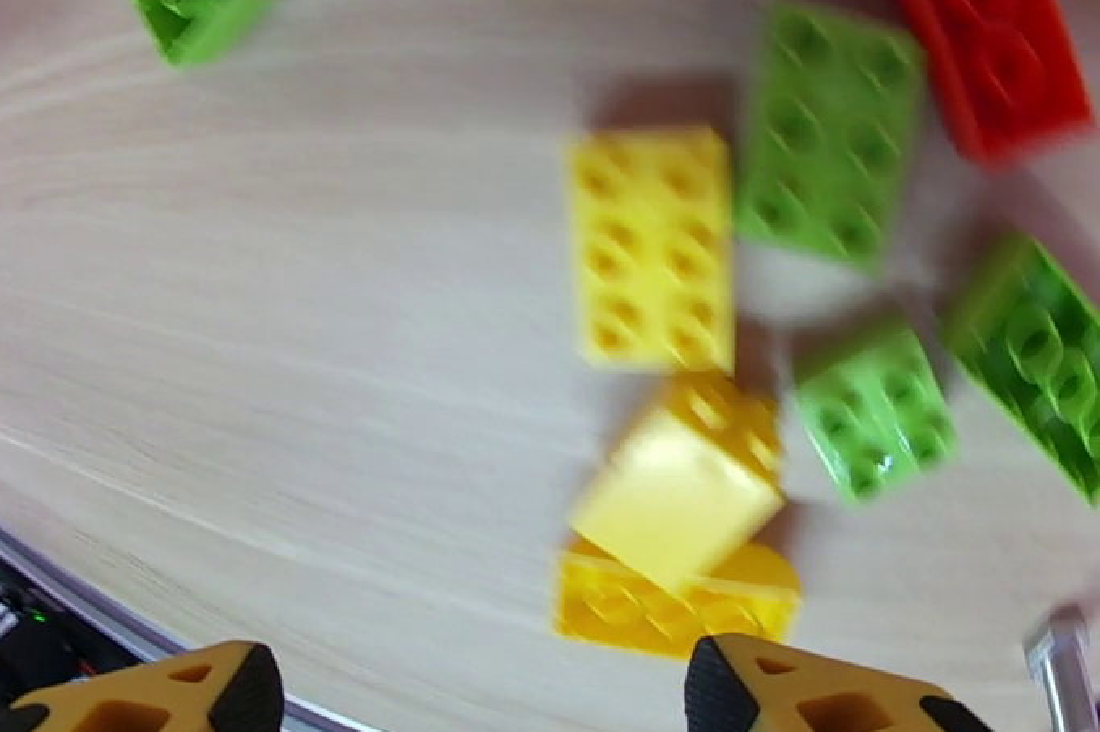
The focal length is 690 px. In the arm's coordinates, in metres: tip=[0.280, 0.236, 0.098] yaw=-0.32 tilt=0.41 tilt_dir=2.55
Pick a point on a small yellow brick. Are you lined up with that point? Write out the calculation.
Small yellow brick: pixel (687, 485)
Going straight down, the gripper lands at: (595, 473)
Error right in the image ≈ 0.020 m
Error up in the image ≈ 0.002 m
Image right, in the arm's axes = (cos(yaw), sin(yaw)) = (cos(-0.32), sin(-0.32)) = (0.949, -0.315)
Image up, in the arm's axes = (-sin(yaw), cos(yaw)) = (0.315, 0.949)
Move = error right × image right + error up × image up = 0.020 × (0.949, -0.315) + 0.002 × (0.315, 0.949) = (0.020, -0.004) m
New position = tip + move = (0.280, 0.236) + (0.020, -0.004) = (0.300, 0.232) m
Length of the move = √(0.020² + (-0.004)²) = 0.02040 m
Lined up (within 0.02 m)? 0.02040 ≥ 0.02, so no
